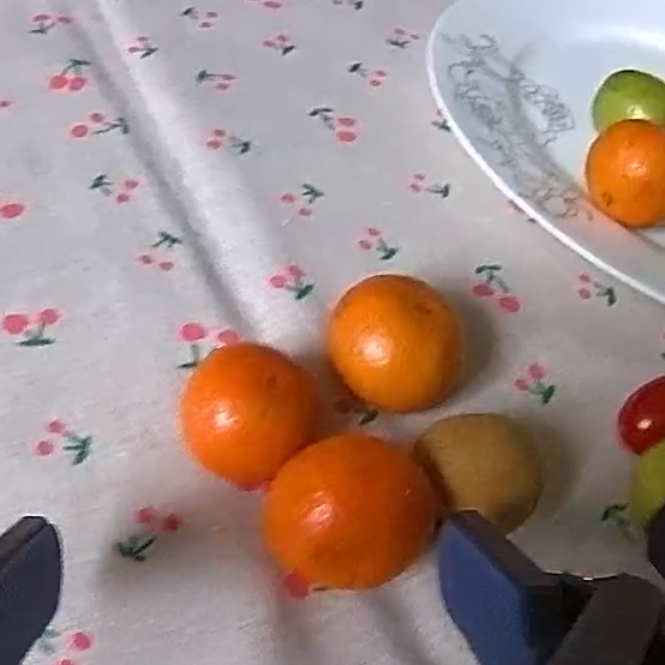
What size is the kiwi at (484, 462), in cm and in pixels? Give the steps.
Physical size ≈ 2.7 cm
Opposite edges: (454, 415), (524, 522)
Apparent size = sqrt((524 - 454)^2 + (522 - 415)^2) = 128 px
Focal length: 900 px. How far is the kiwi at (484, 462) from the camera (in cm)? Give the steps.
Distance = focal length * physical size / apparent size = 900 * 2.7 / 128 = 19.0 cm
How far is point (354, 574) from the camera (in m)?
0.165
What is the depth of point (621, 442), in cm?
20.9
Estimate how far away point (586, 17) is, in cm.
33.8
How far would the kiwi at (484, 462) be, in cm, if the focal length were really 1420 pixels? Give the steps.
Distance = focal length * physical size / apparent size = 1420 * 2.7 / 128 = 30.0 cm
